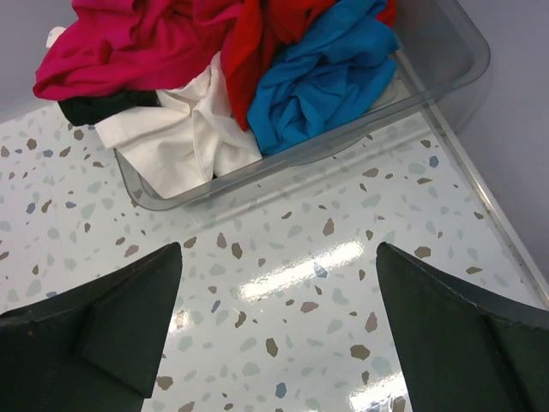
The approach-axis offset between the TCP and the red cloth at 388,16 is 39.4 cm.
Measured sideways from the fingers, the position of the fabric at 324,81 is 5.2 cm right.
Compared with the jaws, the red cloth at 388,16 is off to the right.
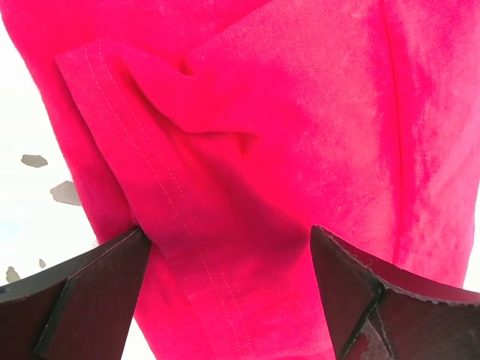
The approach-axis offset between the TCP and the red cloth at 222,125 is 2.2 cm.
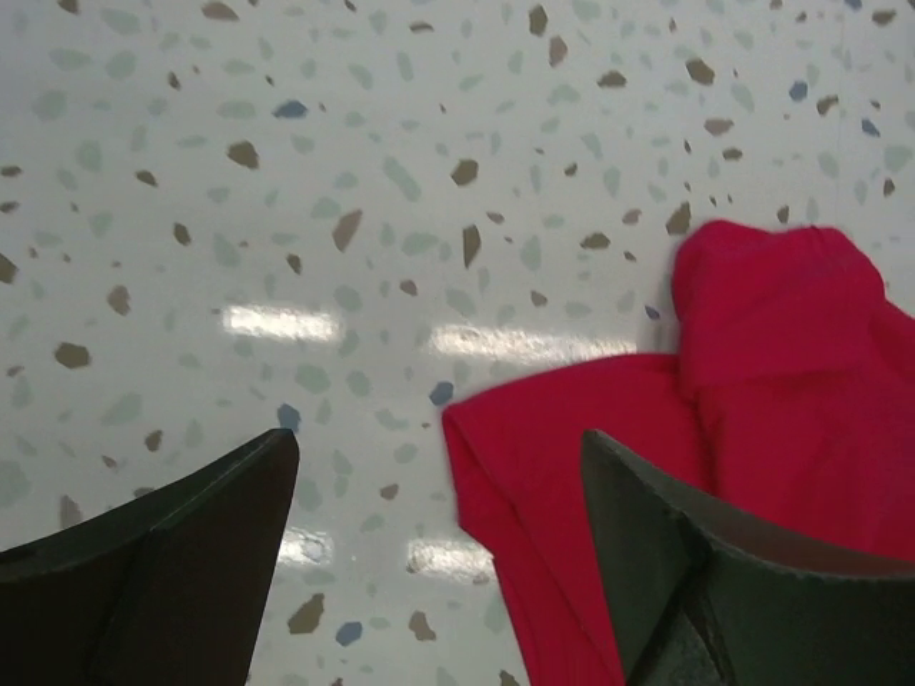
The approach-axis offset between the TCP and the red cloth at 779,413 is 10.1 cm.
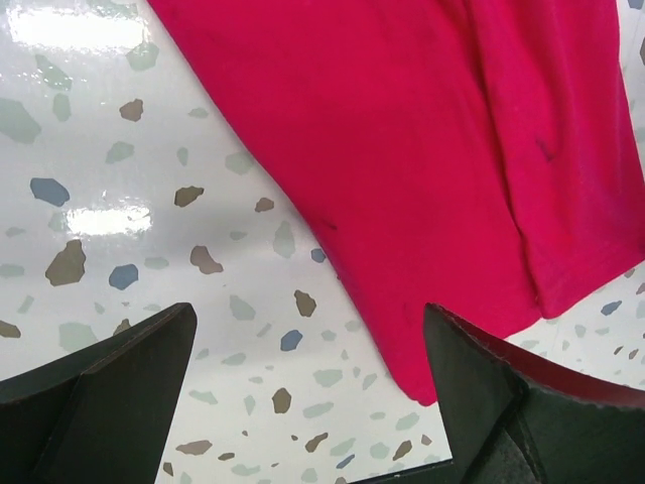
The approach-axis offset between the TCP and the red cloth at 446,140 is 10.6 cm.
